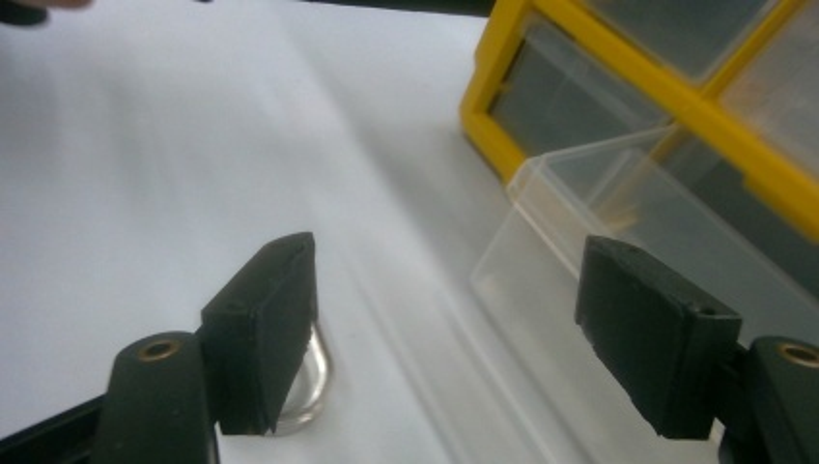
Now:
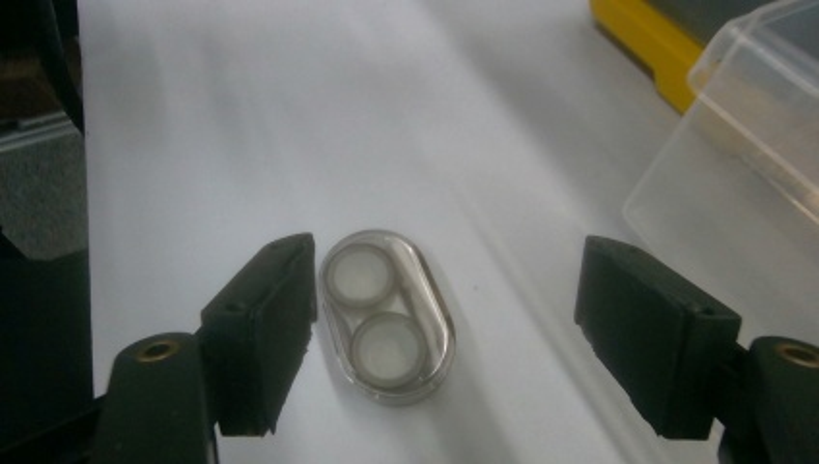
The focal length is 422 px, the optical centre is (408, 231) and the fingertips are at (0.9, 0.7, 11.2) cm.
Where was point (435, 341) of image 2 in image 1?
[315, 376]
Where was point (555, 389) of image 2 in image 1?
[413, 421]
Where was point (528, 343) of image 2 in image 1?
[394, 382]
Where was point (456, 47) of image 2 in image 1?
[353, 133]
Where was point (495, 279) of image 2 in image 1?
[370, 327]
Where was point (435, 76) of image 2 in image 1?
[333, 154]
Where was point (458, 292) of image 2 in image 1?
[337, 337]
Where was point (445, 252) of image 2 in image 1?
[328, 303]
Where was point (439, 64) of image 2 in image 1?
[337, 145]
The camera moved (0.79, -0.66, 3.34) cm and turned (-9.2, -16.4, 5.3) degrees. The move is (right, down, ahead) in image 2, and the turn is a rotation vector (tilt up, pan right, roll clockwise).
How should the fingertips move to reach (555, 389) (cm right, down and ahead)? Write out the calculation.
Same point in image 1: (413, 421)
Lens distortion: small
Corrected for the turn = (413, 421) rotated by (9.2, 16.4, -5.3) degrees = (549, 345)
Disparity in y = 345 - 389 = -44 px
Pixels from centre = 345 - 231 = 114 px
Depth = (focal length * move down - pixels from centre * move ahead) / disparity = (422 * (-0.66) - 114 * 3.34) / (-44) = (-278.52 - 380.76) / (-44) = -659.28 / (-44) = 15.0 cm
Right of the camera = (x - centre x) * depth / focal length = (555 - 408) * 15.0 / 422 = 5.2 cm
Down from the camera = (y - centre y) * depth / focal length = (389 - 231) * 15.0 / 422 = 5.6 cm
From the fingertips = (right, down, depth) - fingertips = (5.2, 5.6, 15.0) - (0.9, 0.7, 11.2) = (4.3, 4.9, 3.8) cm
Between the fingers? no
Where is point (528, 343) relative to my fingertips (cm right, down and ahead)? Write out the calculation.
Same point in image 1: (394, 382)
Lens distortion: small
Corrected for the turn = (394, 382) rotated by (9.2, 16.4, -5.3) degrees = (526, 308)
Disparity in y = 308 - 343 = -35 px
Pixels from centre = 308 - 231 = 77 px
Depth = (focal length * move down - pixels from centre * move ahead) / disparity = (422 * (-0.66) - 77 * 3.34) / (-35) = (-278.52 - 257.18) / (-35) = -535.7 / (-35) = 15.3 cm
Right of the camera = (x - centre x) * depth / focal length = (528 - 408) * 15.3 / 422 = 4.4 cm
Down from the camera = (y - centre y) * depth / focal length = (343 - 231) * 15.3 / 422 = 4.1 cm
From the fingertips = (right, down, depth) - fingertips = (4.4, 4.1, 15.3) - (0.9, 0.7, 11.2) = (3.5, 3.4, 4.1) cm
Between the fingers? no
